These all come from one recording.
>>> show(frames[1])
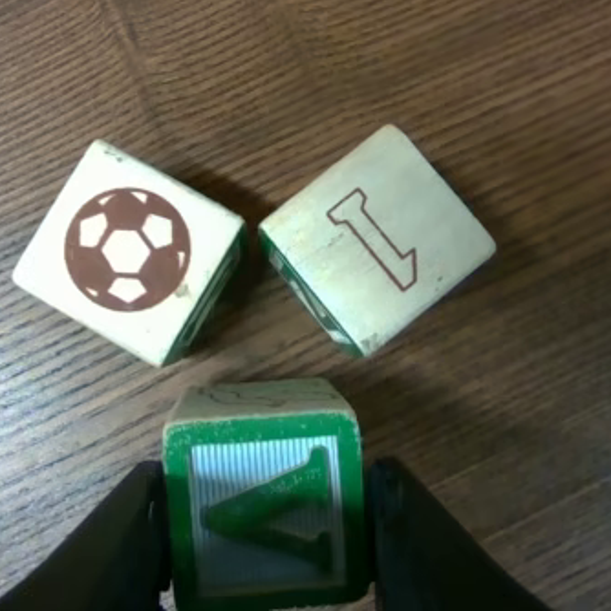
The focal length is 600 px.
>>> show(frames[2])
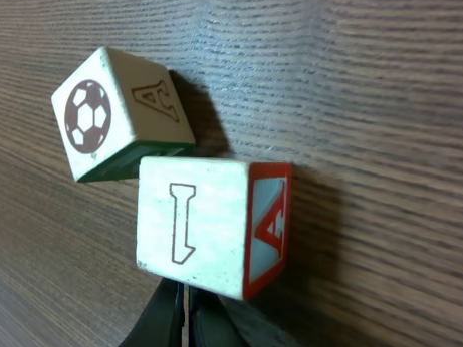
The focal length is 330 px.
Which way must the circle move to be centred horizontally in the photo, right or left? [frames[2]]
right
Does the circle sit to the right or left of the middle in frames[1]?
left
